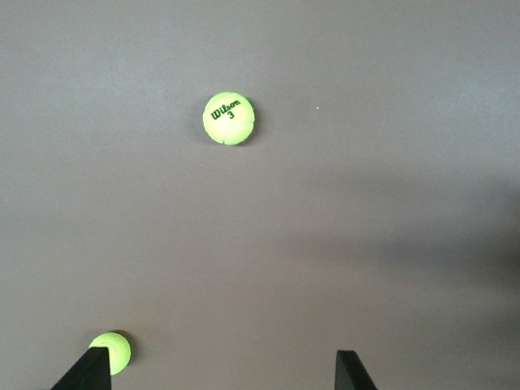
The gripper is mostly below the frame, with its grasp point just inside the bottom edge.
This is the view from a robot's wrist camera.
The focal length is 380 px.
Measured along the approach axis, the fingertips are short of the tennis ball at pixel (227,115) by 33.9 cm.
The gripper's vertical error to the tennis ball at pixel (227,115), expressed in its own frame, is 17.6 cm up.
